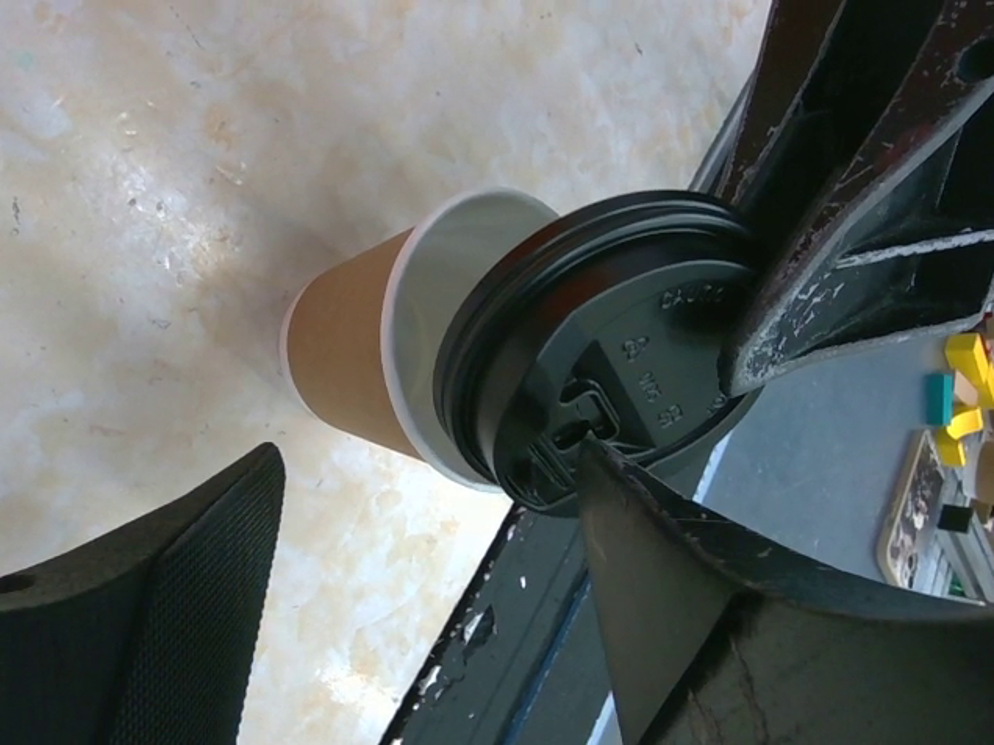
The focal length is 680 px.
measured fingertip distance to the lid at (599, 353): 4 cm
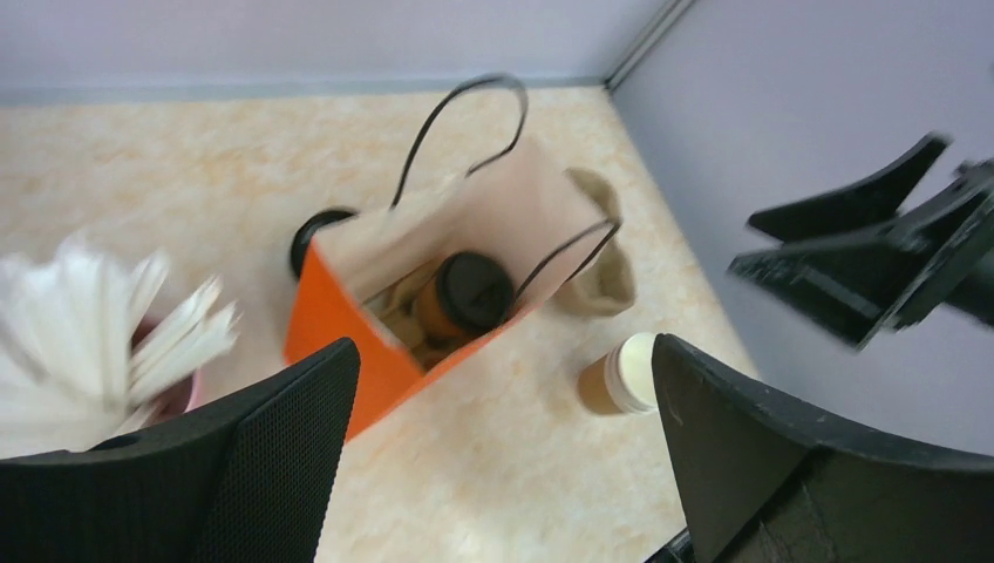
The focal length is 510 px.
measured fingertip distance to the orange bag at (381, 373): 21 cm
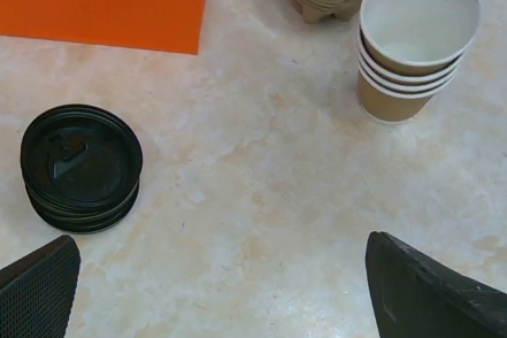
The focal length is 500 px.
measured fingertip distance to the black lids at (81, 167): 27 cm
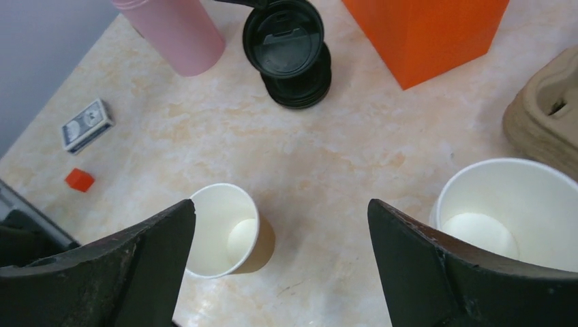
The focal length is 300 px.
measured fingertip distance to the pink tumbler at (177, 34): 39 cm
